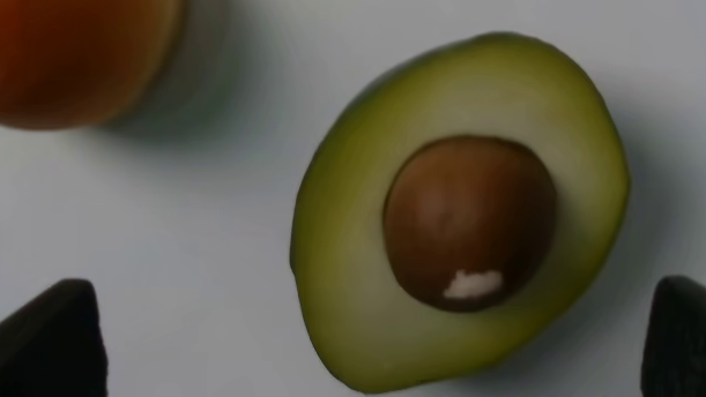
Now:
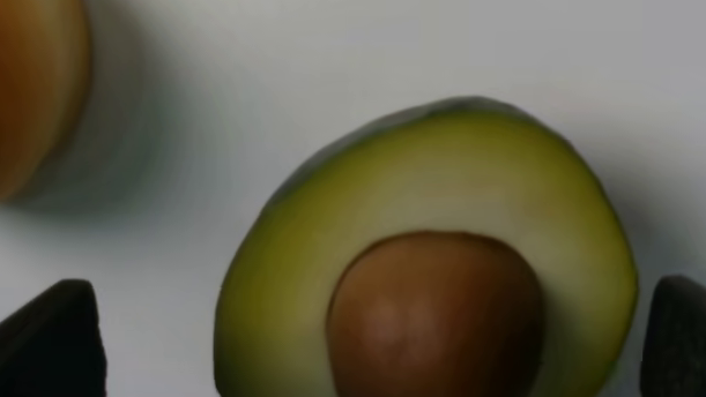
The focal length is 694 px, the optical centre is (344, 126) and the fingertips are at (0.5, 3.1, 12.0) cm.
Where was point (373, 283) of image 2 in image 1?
[426, 173]
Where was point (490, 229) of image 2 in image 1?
[516, 135]
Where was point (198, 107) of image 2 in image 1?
[273, 48]
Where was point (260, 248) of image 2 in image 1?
[334, 143]
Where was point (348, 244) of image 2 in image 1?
[404, 144]
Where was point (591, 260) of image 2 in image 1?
[593, 164]
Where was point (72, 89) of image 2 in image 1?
[173, 28]
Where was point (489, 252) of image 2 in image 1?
[515, 153]
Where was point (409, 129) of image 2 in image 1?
[461, 52]
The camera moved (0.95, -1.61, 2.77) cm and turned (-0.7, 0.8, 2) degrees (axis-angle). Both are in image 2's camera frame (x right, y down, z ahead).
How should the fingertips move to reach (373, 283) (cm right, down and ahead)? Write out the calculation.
In image 1: (426, 173)
Lens distortion: small
Corrected for the turn = (426, 173) rotated by (0.7, -0.8, -2) degrees = (418, 162)
Shift in y = 162 - 283 = -121 px
Pixels from centre = 162 - 126 = 36 px
Depth = (focal length × move down - pixels from centre × move ahead) / shift = (694 × (-1.61) - 36 × 2.77) / (-121) = (-1117.34 - 99.72) / (-121) = -1217.06 / (-121) = 10.1 cm
Right of the camera = (x - centre x) × depth / focal length = (373 - 344) × 10.1 / 694 = 0.4 cm
Down from the camera = (y - centre y) × depth / focal length = (283 - 126) × 10.1 / 694 = 2.3 cm
Offset = (right, down, depth) - fingertips = (0.4, 2.3, 10.1) - (0.5, 3.1, 12.0) = (-0.1, -0.8, -1.9) cm
Between the fingers? maybe
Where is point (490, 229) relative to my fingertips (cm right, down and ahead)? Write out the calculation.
In image 1: (516, 135)
Lens distortion: small
Corrected for the turn = (516, 135) rotated by (0.7, -0.8, -2) degrees = (506, 121)
Shift in y = 121 - 229 = -108 px
Pixels from centre = 121 - 126 = -5 px
Depth = (focal length × move down - pixels from centre × move ahead) / shift = (694 × (-1.61) - (-5) × 2.77) / (-108) = (-1117.34 - (-13.85)) / (-108) = -1103.49 / (-108) = 10.2 cm
Right of the camera = (x - centre x) × depth / focal length = (490 - 344) × 10.2 / 694 = 2.1 cm
Down from the camera = (y - centre y) × depth / focal length = (229 - 126) × 10.2 / 694 = 1.5 cm
Offset = (right, down, depth) - fingertips = (2.1, 1.5, 10.2) - (0.5, 3.1, 12.0) = (1.6, -1.6, -1.8) cm
Between the fingers? no
